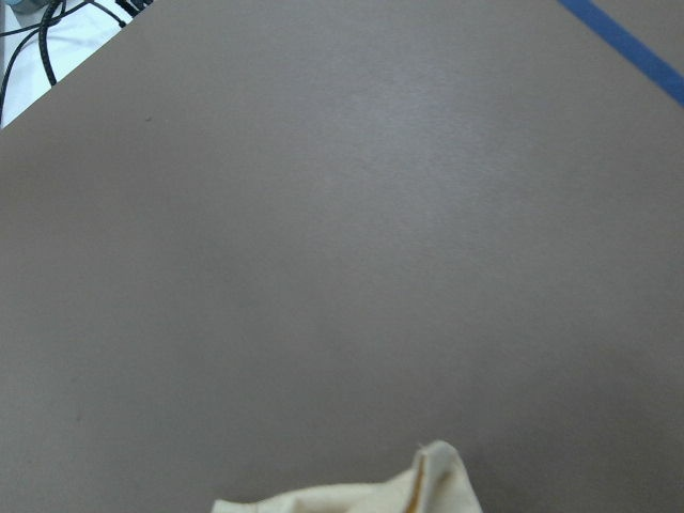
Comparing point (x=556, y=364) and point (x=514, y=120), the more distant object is point (x=514, y=120).
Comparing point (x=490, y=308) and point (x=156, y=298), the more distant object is point (x=156, y=298).
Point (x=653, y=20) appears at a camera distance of 0.223 metres.
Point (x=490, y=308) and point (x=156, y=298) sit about 0.169 metres from each other.
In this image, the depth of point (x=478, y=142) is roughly 0.233 metres.
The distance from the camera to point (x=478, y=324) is 0.210 metres.
